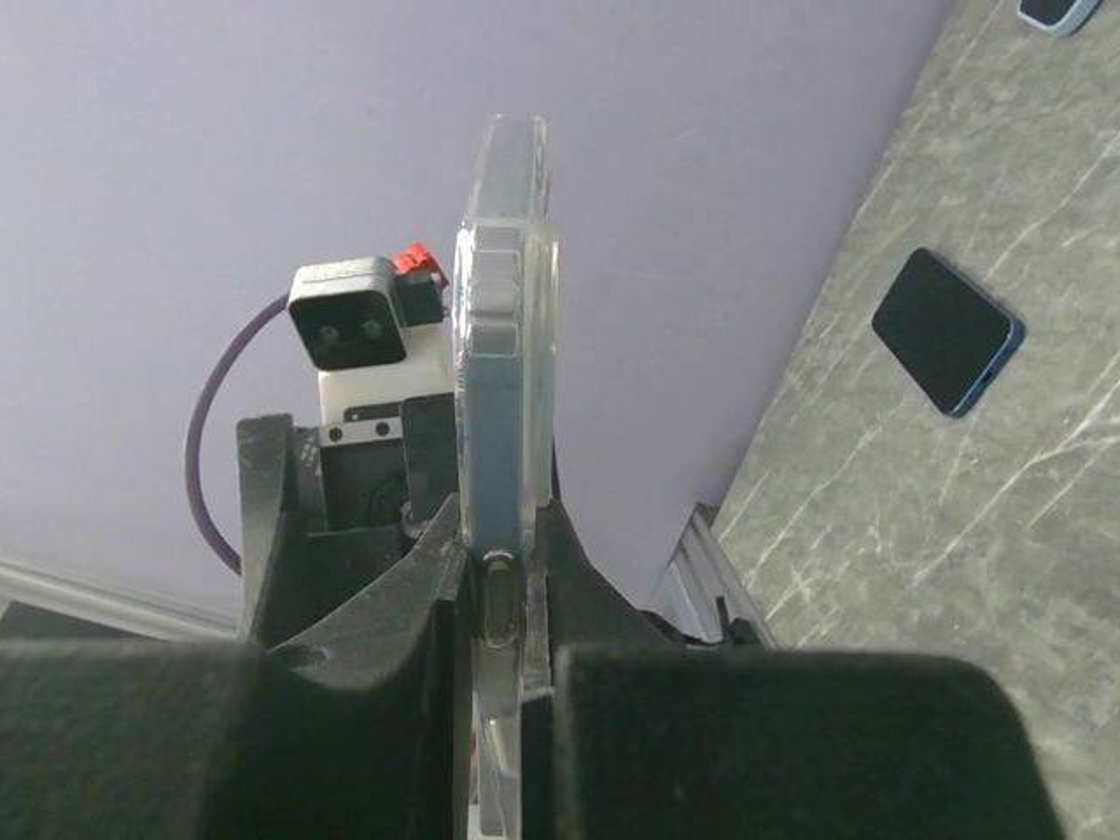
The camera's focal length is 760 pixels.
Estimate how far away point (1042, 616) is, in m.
0.372
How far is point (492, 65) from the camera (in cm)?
68.7
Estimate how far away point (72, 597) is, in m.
0.802
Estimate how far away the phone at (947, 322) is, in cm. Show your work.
Actual size ≈ 7.1 cm
Edges: (908, 373), (976, 286)
Size in the image = √((976 - 908)² + (373 - 286)²) = 110 px
Distance from the camera = focal length × actual size / size in the image = 760 × 7.1 / 110 = 49.1 cm
